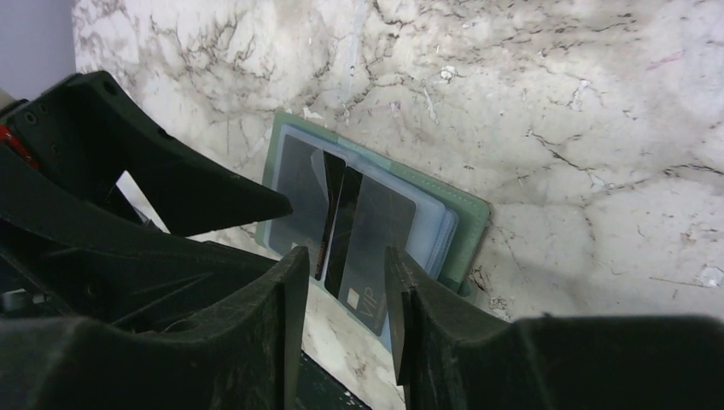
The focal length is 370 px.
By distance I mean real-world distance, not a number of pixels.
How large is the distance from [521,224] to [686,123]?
0.068m

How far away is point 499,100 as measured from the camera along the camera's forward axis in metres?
0.165

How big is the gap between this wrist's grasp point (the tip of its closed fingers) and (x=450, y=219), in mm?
58

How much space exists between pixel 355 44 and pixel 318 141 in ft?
0.195

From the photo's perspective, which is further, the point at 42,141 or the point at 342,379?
the point at 342,379

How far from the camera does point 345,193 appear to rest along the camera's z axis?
21.6 cm

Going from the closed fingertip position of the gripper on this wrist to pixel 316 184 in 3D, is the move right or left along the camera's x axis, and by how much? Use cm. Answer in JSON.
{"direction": "left", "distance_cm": 2.3}

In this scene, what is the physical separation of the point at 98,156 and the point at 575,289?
233 mm

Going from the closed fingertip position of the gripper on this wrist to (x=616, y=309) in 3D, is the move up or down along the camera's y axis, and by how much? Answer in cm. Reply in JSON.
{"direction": "down", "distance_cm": 2.3}

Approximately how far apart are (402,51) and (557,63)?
76mm

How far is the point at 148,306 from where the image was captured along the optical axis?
161 mm

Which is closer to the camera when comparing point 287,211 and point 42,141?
point 42,141

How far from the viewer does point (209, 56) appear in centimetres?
30.3

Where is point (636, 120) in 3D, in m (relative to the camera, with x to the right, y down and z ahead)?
(0.100, -0.032, 0.135)

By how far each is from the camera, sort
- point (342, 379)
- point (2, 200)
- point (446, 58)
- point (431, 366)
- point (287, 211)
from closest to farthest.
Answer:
1. point (431, 366)
2. point (2, 200)
3. point (446, 58)
4. point (287, 211)
5. point (342, 379)

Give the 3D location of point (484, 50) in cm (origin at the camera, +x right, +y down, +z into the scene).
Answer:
(5.4, -7.0, 16.5)

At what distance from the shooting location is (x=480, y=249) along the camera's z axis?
18.1 cm

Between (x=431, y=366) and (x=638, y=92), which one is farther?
(x=638, y=92)

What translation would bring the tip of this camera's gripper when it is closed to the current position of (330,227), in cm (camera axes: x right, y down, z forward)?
(-1.4, -0.6, 8.0)

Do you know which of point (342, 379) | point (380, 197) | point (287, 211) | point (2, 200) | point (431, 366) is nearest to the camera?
point (431, 366)

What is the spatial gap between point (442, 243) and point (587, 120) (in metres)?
0.081

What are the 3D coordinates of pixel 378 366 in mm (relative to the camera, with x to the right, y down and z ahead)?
(9, 102, 237)

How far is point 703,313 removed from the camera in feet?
0.430

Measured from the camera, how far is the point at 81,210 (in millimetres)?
136

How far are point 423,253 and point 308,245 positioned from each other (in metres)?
0.090

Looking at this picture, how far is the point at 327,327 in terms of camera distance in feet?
0.863

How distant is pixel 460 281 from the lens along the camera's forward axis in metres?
0.187
